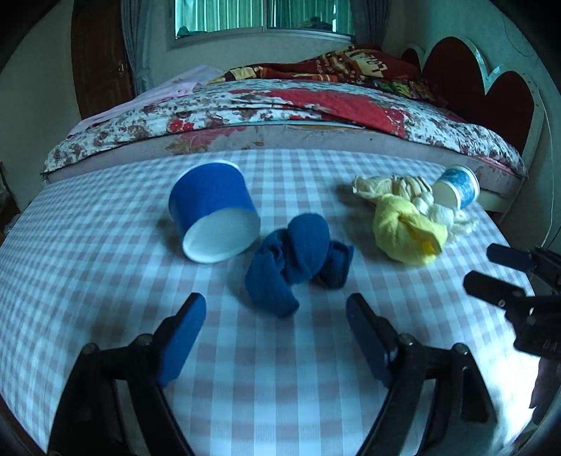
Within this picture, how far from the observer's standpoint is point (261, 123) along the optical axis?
395 mm

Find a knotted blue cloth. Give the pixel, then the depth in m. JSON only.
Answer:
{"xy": [298, 261], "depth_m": 0.149}

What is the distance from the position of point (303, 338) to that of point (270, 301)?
1.49 inches

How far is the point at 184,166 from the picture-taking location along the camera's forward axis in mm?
336

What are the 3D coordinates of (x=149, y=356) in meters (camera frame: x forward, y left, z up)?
(0.063, 0.048, -0.045)

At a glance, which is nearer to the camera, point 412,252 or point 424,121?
point 412,252

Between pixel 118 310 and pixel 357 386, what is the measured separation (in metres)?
0.21

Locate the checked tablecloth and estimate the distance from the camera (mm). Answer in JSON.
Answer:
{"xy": [105, 245], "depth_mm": 210}

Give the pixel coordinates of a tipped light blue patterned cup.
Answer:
[458,188]

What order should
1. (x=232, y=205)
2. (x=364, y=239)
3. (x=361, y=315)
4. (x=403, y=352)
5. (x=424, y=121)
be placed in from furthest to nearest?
1. (x=424, y=121)
2. (x=364, y=239)
3. (x=232, y=205)
4. (x=361, y=315)
5. (x=403, y=352)

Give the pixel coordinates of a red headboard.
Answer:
(491,80)

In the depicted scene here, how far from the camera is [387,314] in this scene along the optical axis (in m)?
0.15

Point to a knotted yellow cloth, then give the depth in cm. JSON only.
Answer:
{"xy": [406, 227], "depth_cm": 16.8}

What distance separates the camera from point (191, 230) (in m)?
0.15

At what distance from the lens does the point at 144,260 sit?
197 mm

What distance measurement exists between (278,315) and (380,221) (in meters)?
0.13

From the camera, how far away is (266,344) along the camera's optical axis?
0.471 feet

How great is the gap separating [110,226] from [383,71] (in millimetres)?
1387

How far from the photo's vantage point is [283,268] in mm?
154

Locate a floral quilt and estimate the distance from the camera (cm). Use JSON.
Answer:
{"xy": [280, 105], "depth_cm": 37.9}

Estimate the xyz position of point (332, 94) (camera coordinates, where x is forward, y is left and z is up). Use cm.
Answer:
(42.8, -14.3, 35.6)

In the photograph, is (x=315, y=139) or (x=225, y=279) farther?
(x=315, y=139)

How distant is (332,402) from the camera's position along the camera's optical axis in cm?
11.0
